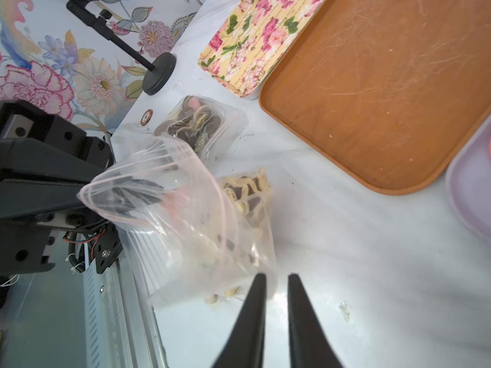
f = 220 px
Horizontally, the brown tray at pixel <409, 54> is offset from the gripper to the right.
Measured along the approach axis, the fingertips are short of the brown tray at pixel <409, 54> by 6.6 inches.
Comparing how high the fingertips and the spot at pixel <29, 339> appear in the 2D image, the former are higher.
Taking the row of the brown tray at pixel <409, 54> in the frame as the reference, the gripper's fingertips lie below it.
